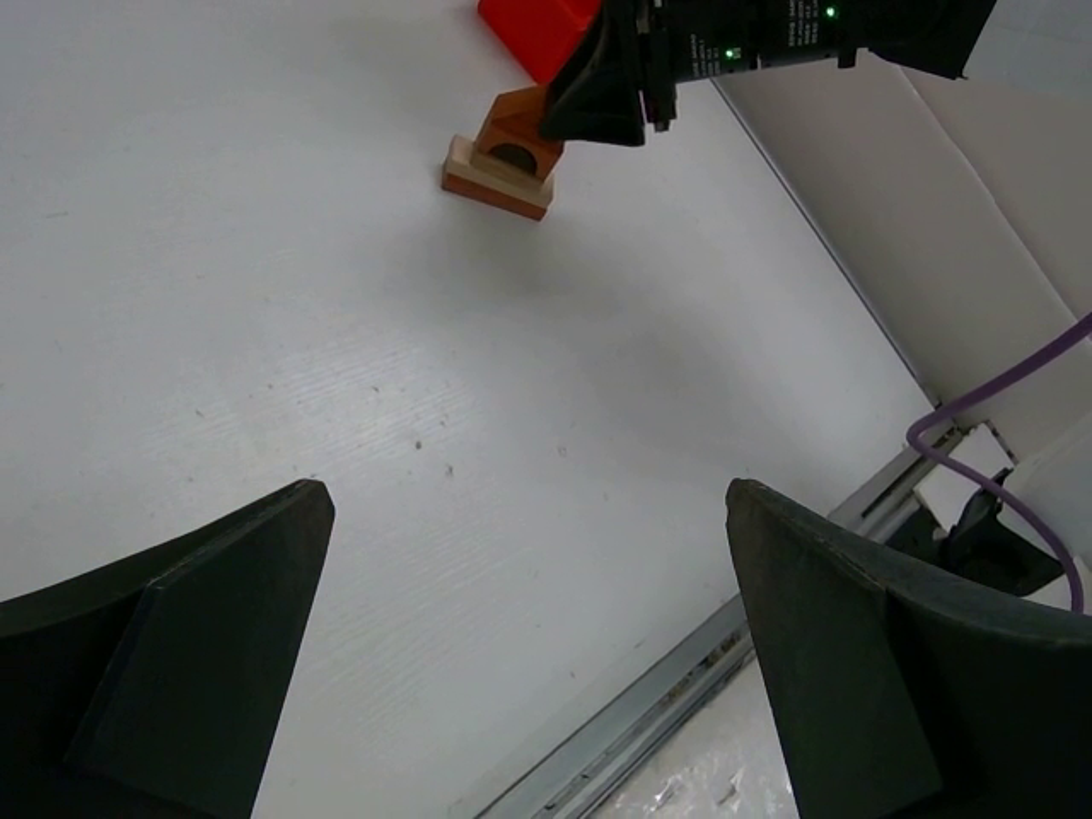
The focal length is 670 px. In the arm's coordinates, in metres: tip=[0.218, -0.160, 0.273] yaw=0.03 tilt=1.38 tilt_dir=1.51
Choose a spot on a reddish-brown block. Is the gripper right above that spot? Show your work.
Reddish-brown block: at (512, 137)
Spot straight below the gripper: (325, 649)
Gap right in the picture ≈ 0.072 m
Gap up in the picture ≈ 0.364 m
Picture right, in the arm's axes = (cos(yaw), sin(yaw)) = (cos(0.03), sin(0.03)) = (1.000, 0.030)
Picture up, in the arm's axes = (-sin(yaw), cos(yaw)) = (-0.030, 1.000)
Move = gap right × picture right + gap up × picture up = 0.072 × (1.000, 0.030) + 0.364 × (-0.030, 1.000) = (0.061, 0.366) m
New position = tip + move = (0.218, -0.160) + (0.061, 0.366) = (0.279, 0.206) m
Length of the move = √(0.061² + 0.366²) = 0.371 m
Lined up (within 0.02 m)? 0.371 ≥ 0.02, so no
